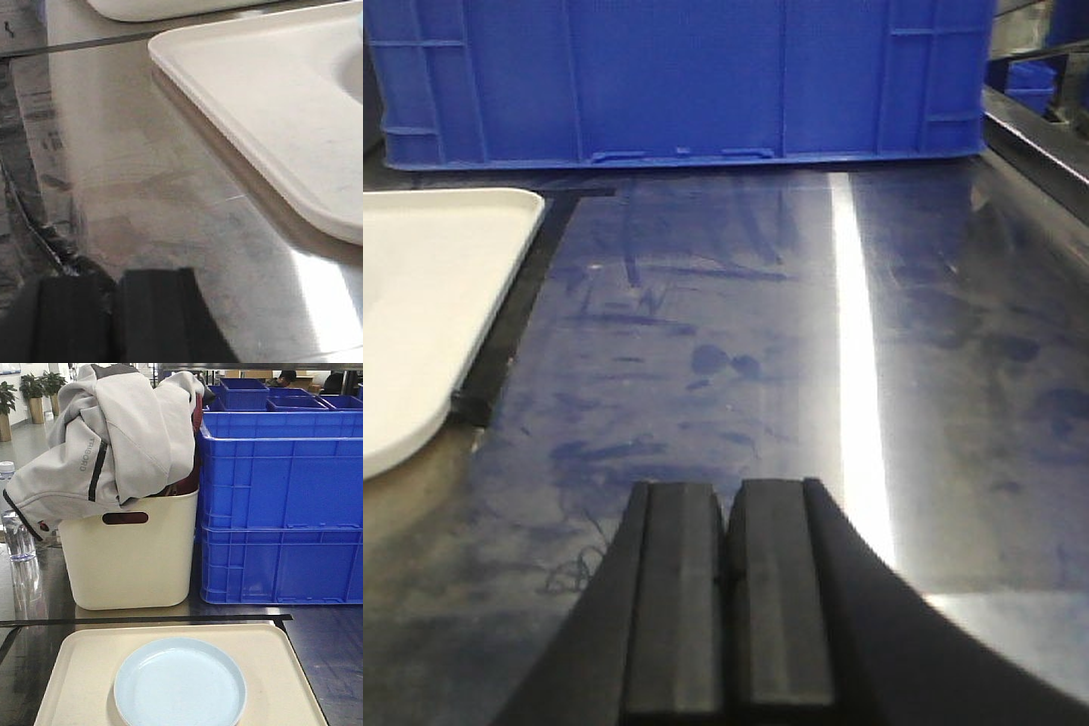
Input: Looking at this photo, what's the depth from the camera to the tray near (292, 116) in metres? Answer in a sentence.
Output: The tray near (292, 116) is at a depth of 0.344 m.
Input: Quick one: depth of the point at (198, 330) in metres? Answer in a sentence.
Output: The camera sees the point at (198, 330) at a depth of 0.094 m.
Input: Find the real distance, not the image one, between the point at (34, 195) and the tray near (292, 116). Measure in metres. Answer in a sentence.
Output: Measured in 3D, the distance from the point at (34, 195) to the tray near (292, 116) is 0.140 m.
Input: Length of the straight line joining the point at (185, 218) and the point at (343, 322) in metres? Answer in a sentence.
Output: Taking depth into account, the point at (185, 218) and the point at (343, 322) are 0.078 m apart.
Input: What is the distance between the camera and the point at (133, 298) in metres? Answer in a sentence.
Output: In this image, the depth of the point at (133, 298) is roughly 0.097 m.
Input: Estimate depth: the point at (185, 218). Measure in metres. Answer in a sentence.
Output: From the lens, the point at (185, 218) is about 0.272 m away.
